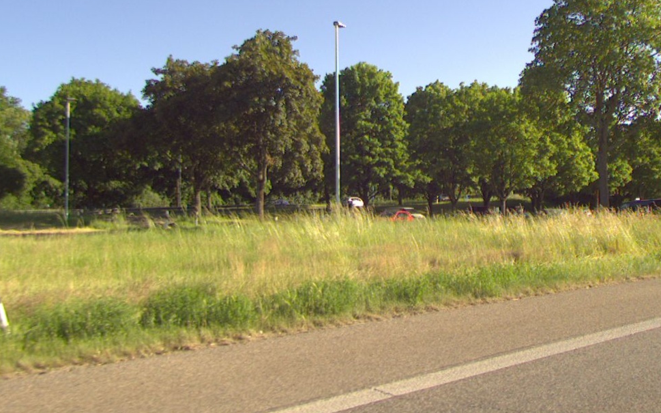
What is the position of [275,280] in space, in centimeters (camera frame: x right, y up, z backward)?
(-83, -110, -1052)

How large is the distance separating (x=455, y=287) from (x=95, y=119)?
6552cm

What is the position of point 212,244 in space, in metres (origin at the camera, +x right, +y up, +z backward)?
(-2.66, -0.84, -15.60)

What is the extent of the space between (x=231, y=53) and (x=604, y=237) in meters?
29.1

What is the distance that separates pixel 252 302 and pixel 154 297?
1.19 metres

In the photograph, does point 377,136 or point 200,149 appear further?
point 377,136

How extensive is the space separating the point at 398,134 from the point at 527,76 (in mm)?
34850

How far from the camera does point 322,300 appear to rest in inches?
331

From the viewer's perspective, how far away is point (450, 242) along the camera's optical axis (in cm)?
1664

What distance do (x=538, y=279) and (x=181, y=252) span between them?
760 cm

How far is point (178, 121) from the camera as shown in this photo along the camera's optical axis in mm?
42323

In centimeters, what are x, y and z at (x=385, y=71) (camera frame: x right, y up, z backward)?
(603, 1405, -7266)

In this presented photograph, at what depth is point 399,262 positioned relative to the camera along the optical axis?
12.1m

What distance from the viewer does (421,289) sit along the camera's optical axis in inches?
375

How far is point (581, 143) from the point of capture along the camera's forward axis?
5826cm

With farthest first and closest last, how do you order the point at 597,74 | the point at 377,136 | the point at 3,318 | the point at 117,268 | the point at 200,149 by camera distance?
1. the point at 377,136
2. the point at 200,149
3. the point at 597,74
4. the point at 117,268
5. the point at 3,318

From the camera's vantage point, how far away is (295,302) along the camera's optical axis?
8181mm

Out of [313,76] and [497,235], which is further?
[313,76]

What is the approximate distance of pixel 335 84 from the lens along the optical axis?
234 ft

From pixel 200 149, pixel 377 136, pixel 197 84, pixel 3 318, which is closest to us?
pixel 3 318

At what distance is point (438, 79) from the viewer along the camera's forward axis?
77392 mm

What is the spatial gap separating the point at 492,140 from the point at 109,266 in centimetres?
4239

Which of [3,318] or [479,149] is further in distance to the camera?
[479,149]
